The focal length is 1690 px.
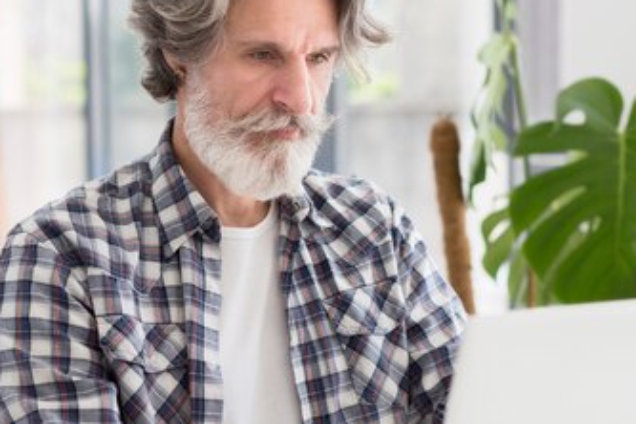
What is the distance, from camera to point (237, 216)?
2.11 meters

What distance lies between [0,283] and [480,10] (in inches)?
137

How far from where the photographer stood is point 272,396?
203 centimetres

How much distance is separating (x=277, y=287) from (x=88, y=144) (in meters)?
4.42

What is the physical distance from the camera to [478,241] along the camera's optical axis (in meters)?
4.99

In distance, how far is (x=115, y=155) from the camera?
639 centimetres

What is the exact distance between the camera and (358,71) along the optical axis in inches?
87.8

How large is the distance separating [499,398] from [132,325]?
0.68 meters

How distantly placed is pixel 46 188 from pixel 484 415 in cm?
523

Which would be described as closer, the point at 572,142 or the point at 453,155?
the point at 572,142

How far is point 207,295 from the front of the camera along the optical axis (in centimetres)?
198

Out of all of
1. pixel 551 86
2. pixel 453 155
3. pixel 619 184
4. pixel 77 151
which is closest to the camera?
pixel 619 184

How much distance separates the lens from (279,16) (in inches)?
81.1

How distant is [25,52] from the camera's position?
6408 millimetres

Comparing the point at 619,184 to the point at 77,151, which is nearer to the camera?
the point at 619,184

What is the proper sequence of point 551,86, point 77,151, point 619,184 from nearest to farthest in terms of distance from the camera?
point 619,184 < point 551,86 < point 77,151

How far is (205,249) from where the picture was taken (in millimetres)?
2013

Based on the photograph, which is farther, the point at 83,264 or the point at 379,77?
the point at 379,77

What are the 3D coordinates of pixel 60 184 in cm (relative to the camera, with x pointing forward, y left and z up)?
(644, 98, 10)

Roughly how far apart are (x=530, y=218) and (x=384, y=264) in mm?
840

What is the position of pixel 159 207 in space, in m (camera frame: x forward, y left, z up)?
(2.02, 0.19, 0.01)

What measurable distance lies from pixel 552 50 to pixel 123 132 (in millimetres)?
2204

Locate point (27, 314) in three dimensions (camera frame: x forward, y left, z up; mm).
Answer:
(1838, 315, -111)
